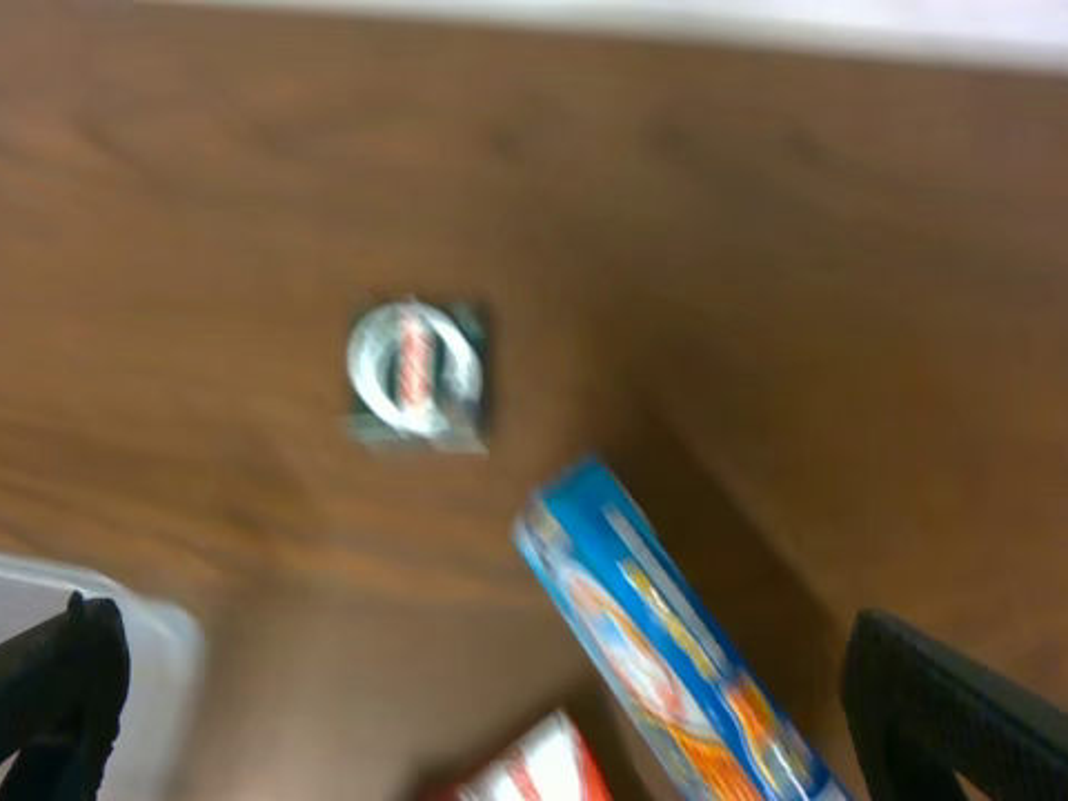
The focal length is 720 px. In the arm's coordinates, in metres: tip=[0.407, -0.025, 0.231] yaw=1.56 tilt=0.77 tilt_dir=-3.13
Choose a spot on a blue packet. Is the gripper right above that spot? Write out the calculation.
Blue packet: at (728, 746)
Where the gripper would land: (496, 659)
Offset right in the image ≈ 0.072 m
Offset up in the image ≈ -0.025 m
Image right, in the arm's axes = (cos(yaw), sin(yaw)) = (cos(1.56), sin(1.56)) = (0.011, 1.000)
Image up, in the arm's axes = (-sin(yaw), cos(yaw)) = (-1.000, 0.011)
Move = offset right · image right + offset up · image up = 0.072 · (0.011, 1.000) + (-0.025) · (-1.000, 0.011) = (0.026, 0.072) m
Target = tip + move = (0.407, -0.025) + (0.026, 0.072) = (0.433, 0.047) m
Length of the move = √(0.026² + 0.072²) = 0.077 m
Lined up (within 0.02 m)? 0.077 ≥ 0.02, so no
